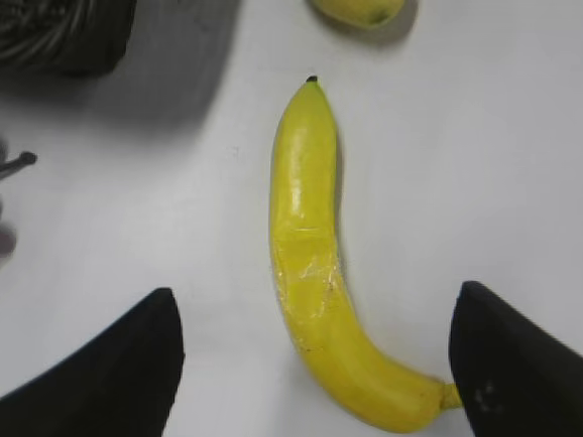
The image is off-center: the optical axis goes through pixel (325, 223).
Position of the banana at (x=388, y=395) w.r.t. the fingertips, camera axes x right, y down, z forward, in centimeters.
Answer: [2.9, 5.1, 9.9]
